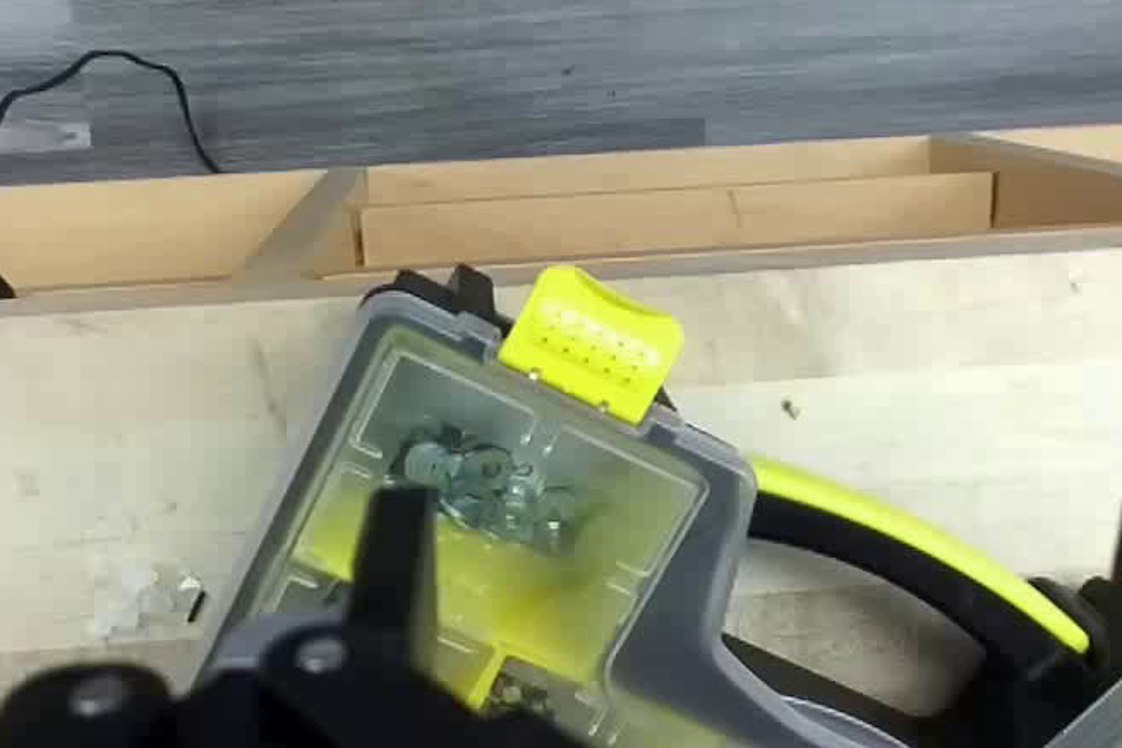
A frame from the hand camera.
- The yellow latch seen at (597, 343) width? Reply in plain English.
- About 33 millimeters across.
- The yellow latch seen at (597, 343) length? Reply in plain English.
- It's about 47 millimeters long.
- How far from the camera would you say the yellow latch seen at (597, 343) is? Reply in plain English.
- Maybe 374 millimeters.
